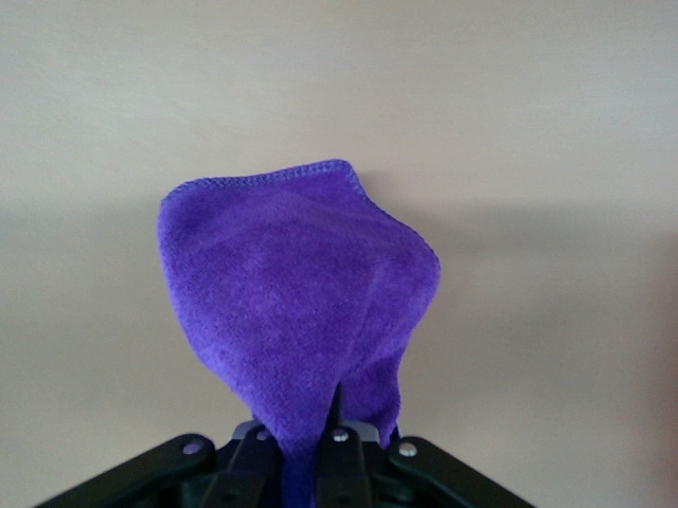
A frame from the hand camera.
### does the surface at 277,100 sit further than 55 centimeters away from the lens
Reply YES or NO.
NO

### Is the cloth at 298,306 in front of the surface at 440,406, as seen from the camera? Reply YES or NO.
YES

